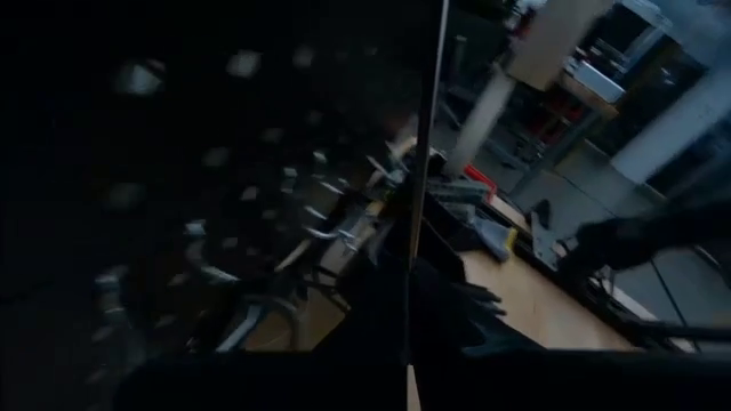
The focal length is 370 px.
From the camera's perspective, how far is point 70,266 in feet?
0.31

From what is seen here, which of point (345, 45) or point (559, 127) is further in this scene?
point (559, 127)

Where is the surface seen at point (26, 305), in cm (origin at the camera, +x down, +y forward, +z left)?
(2.4, 9.1, 8.5)

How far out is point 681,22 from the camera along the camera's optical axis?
3736 mm

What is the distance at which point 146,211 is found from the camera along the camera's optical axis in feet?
0.36

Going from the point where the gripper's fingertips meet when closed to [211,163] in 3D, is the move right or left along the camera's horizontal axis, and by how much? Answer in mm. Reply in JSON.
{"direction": "left", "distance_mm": 62}

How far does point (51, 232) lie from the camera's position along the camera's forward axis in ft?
0.27

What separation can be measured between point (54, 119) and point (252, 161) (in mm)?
81

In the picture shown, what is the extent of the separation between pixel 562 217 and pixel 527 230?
288.9cm

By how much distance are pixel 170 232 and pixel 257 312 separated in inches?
1.77

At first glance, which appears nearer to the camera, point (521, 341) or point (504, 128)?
point (521, 341)

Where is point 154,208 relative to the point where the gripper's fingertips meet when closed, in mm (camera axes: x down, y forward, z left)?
(-19, 1, 74)

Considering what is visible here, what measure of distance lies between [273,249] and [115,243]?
0.15 meters

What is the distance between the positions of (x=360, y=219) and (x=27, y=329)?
0.796 ft

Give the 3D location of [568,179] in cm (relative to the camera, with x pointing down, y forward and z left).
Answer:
(-32.9, 415.5, -226.6)

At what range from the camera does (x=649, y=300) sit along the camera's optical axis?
9.528ft

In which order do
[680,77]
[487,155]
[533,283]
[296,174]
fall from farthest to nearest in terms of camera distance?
[680,77] → [487,155] → [533,283] → [296,174]

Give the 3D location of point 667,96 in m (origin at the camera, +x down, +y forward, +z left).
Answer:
(-1.381, 4.487, -3.681)

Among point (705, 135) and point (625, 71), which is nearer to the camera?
point (625, 71)

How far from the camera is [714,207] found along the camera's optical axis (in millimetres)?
456

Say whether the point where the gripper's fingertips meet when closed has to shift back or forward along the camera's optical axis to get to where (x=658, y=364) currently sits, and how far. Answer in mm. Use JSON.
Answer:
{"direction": "back", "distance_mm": 75}

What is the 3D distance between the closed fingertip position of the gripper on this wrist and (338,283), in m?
0.20

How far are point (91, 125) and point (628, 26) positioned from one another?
4.52 metres

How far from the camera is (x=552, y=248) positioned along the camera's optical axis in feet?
2.35

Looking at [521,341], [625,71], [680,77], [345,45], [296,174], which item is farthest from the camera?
[680,77]

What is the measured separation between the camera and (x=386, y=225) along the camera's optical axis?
325 mm

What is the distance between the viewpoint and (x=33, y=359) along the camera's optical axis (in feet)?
0.35
